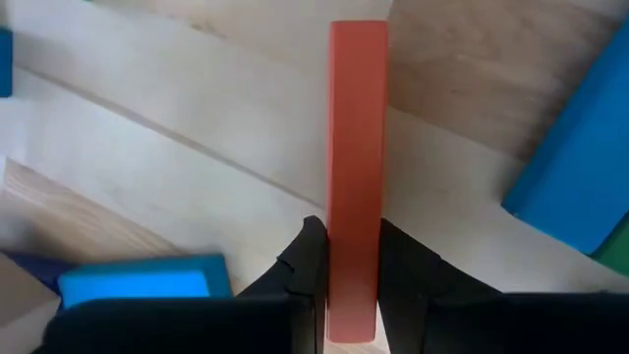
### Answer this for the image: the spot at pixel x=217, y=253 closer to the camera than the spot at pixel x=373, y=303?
no

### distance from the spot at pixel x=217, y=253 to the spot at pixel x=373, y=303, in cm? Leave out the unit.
7.4

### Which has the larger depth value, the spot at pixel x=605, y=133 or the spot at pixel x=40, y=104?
spot at pixel x=40, y=104

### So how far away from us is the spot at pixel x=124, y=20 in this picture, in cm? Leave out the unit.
12.6

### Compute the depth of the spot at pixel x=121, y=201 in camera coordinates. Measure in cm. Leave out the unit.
14.2

